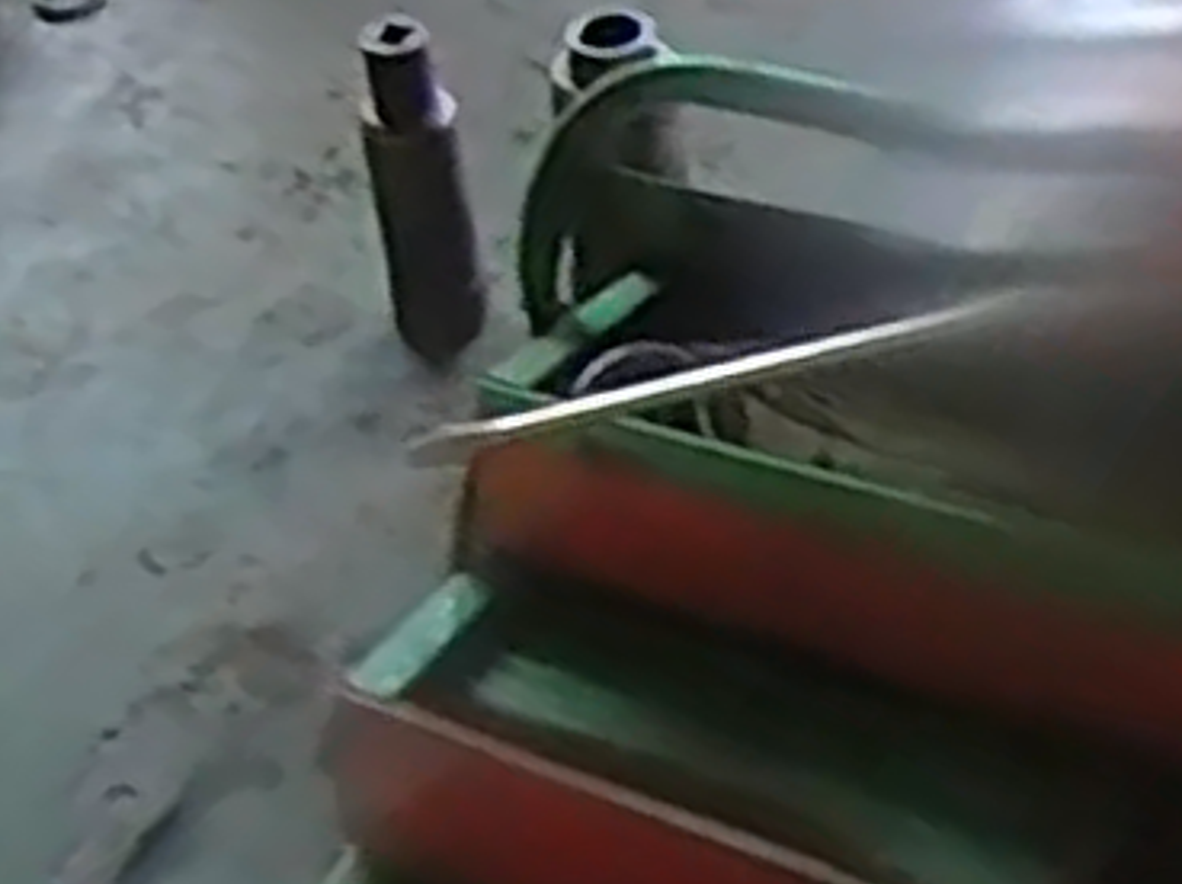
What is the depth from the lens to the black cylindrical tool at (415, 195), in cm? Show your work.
Edge pixels: (386, 19), (447, 371)
Physical size across the view ≈ 14.1 cm
Size in the image = sqrt((447 - 386)^2 + (371 - 19)^2) = 357 px
Focal length ≈ 2140 px
Depth = focal length * physical size / size in the image = 2140 * 14.1 / 357 = 84.5 cm
